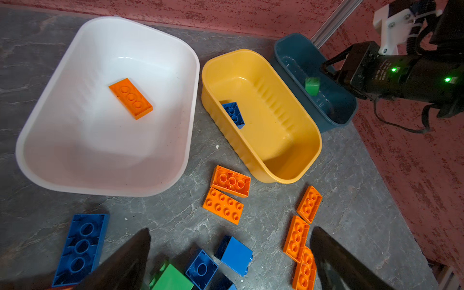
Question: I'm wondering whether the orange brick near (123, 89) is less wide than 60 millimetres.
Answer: yes

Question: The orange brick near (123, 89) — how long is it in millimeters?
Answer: around 68 millimetres

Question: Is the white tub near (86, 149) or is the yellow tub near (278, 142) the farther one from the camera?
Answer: the yellow tub

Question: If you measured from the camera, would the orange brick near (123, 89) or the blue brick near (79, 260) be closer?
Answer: the blue brick

